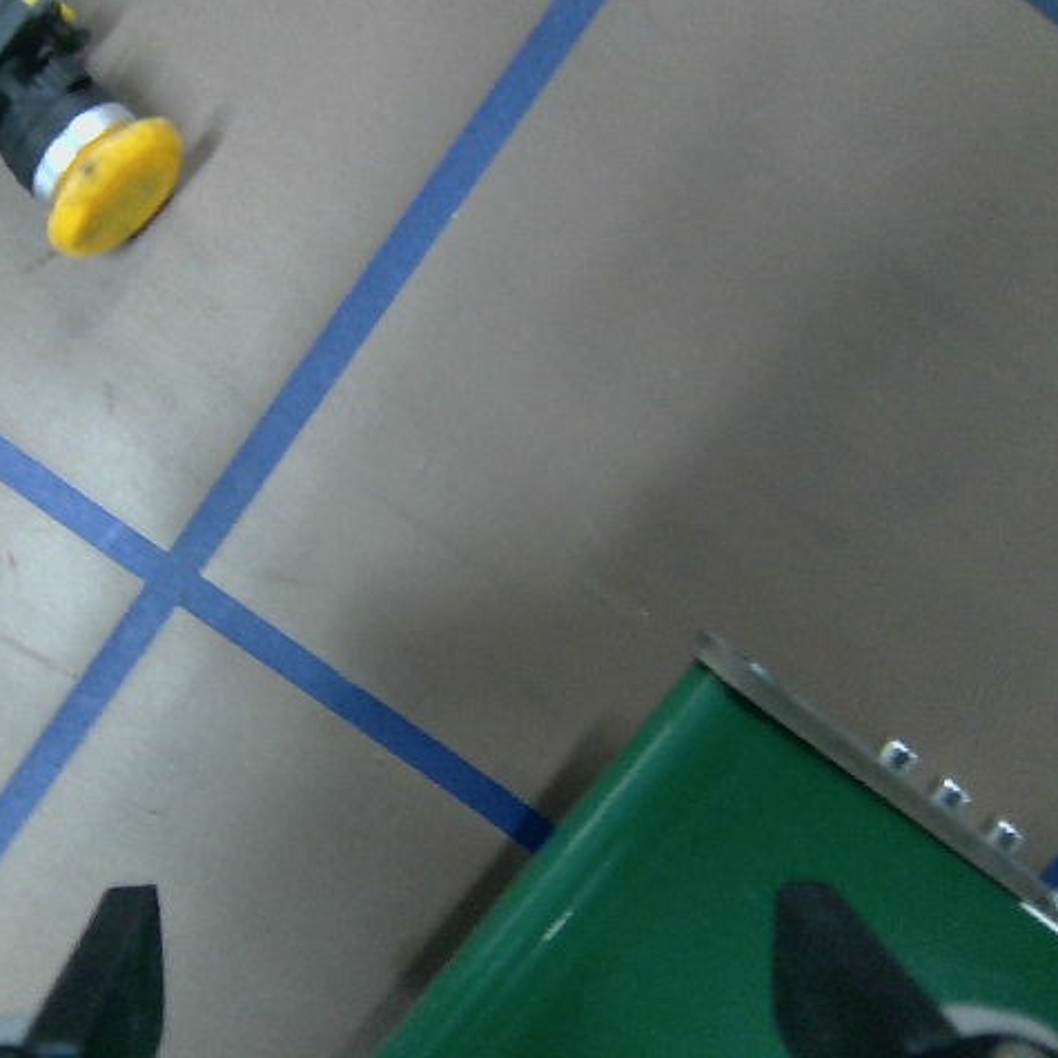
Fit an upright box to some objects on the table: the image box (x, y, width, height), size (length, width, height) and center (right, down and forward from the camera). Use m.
1. yellow push button switch: [47, 118, 136, 138], [0.036, 0.014, 0.036], [-0.093, -0.078, 0.227] m

